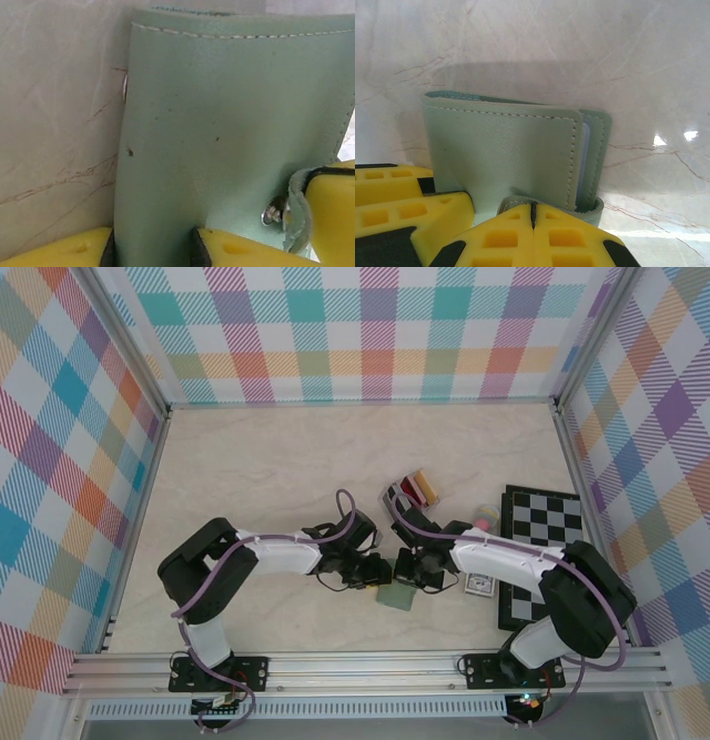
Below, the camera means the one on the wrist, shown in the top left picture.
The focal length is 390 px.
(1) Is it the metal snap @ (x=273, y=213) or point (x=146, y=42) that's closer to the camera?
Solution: Should be point (x=146, y=42).
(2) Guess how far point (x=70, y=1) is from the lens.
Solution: Around 2.5 inches.
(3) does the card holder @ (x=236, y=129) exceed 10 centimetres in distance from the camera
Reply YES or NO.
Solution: NO
